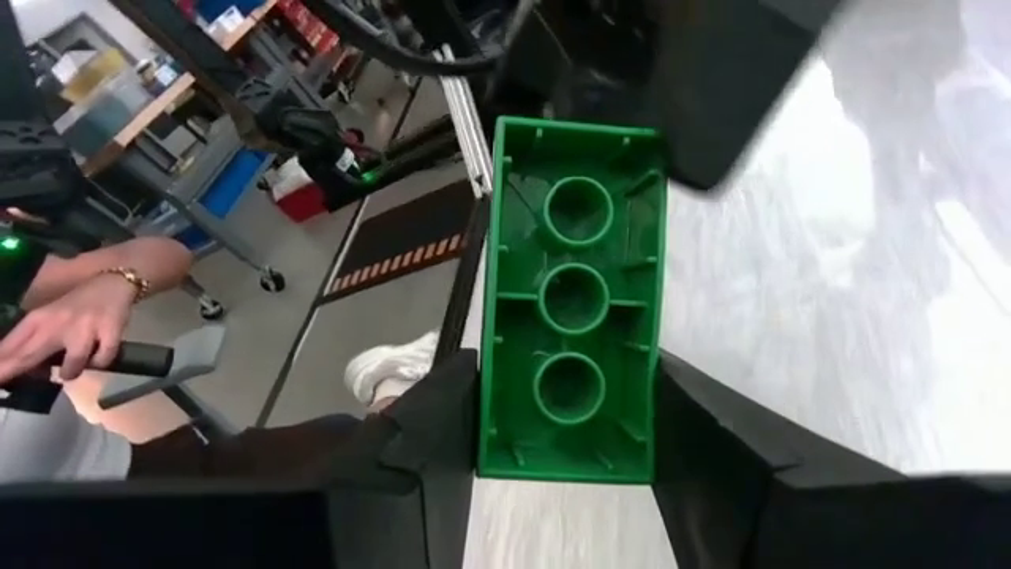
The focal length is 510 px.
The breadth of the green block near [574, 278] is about 3.3 centimetres.
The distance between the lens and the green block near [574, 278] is 10.0 centimetres.
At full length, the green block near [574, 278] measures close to 6.6 centimetres.
